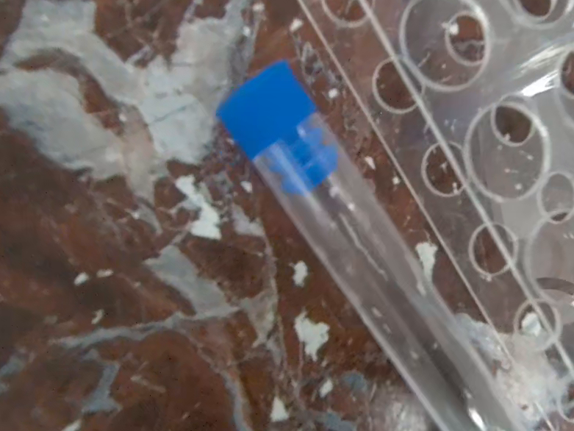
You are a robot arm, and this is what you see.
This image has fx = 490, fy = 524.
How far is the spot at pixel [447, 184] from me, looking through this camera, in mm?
104 millimeters from the camera.
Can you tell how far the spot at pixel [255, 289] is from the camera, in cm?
Around 10.3 centimeters.
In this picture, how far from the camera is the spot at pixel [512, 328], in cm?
Looks like 10.5 centimeters.
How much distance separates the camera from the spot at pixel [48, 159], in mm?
I'd estimate 101 millimeters.
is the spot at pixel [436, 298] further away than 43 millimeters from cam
yes
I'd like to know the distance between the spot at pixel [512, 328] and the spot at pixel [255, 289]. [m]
Best guess: 0.058 meters.
